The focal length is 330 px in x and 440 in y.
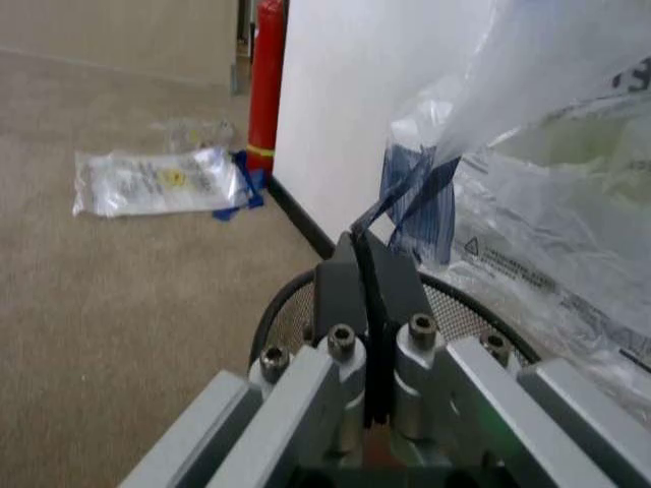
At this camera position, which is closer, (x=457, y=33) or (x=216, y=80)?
(x=457, y=33)

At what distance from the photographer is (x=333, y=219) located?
80.8cm

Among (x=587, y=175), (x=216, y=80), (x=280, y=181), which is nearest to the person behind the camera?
(x=587, y=175)

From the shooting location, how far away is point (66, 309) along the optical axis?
1.831ft

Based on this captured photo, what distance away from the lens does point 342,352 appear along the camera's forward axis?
0.083 m

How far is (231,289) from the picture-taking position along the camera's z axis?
70.1 centimetres

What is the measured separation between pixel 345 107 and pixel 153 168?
2.045 feet

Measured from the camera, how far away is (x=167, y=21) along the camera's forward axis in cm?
178.8

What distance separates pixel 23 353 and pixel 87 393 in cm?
12.0

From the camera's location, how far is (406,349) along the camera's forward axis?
8.4 centimetres

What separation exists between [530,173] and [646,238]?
0.116 metres

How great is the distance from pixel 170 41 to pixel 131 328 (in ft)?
5.457

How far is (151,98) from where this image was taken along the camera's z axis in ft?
5.035

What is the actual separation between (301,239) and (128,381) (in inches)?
20.10

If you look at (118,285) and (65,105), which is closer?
(118,285)

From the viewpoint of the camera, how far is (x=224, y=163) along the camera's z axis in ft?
3.500

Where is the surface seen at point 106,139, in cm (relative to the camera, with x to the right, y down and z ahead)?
(-72.2, -26.8, 109.4)

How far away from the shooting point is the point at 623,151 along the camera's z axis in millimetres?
333

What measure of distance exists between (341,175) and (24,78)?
4.724ft

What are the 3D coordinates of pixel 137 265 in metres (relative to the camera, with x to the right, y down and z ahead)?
(-0.382, 0.030, 0.680)

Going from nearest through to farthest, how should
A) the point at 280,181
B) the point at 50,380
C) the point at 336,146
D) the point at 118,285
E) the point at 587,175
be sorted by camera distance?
the point at 587,175, the point at 50,380, the point at 118,285, the point at 336,146, the point at 280,181

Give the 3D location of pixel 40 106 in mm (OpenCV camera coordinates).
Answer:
(-1006, -376, 1166)

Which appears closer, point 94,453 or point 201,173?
point 94,453
